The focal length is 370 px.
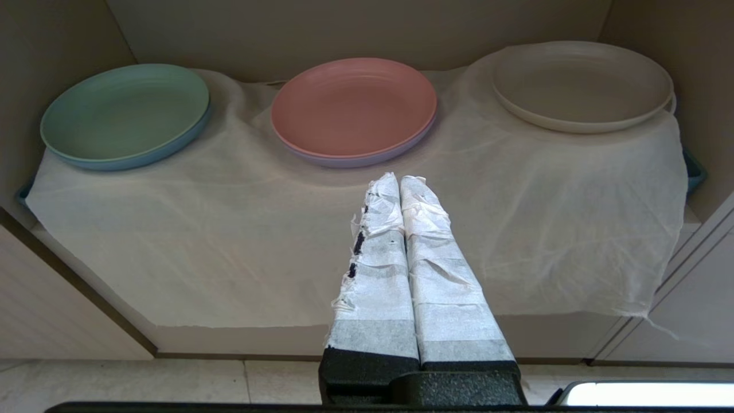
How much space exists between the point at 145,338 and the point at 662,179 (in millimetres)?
752

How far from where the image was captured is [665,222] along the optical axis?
40.3cm

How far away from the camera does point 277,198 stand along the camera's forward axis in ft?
1.25

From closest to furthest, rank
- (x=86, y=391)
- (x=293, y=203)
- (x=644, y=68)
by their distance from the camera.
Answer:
1. (x=293, y=203)
2. (x=644, y=68)
3. (x=86, y=391)

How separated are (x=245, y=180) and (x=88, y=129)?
0.749 ft

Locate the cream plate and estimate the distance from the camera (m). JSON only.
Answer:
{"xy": [579, 83], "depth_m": 0.484}

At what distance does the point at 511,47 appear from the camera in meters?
0.54

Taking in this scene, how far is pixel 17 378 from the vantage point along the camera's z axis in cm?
71.1

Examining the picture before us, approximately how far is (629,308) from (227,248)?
49.7 centimetres

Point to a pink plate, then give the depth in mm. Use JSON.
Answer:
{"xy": [354, 107], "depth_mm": 473}

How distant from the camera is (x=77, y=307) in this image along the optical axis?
1.695ft

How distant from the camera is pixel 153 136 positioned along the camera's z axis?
44.7 cm

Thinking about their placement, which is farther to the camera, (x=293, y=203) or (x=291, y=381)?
(x=291, y=381)

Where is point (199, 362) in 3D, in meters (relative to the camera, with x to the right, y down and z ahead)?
(-0.334, 0.300, 0.731)

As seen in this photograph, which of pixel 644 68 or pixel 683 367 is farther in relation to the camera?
pixel 683 367

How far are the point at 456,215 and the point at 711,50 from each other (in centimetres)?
33.0

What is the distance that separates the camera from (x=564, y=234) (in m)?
0.41

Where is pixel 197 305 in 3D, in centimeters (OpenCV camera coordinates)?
(-23.4, 12.9, 50.8)

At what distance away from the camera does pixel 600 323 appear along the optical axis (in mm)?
549

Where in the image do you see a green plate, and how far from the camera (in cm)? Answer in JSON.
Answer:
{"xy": [124, 112], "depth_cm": 48.1}
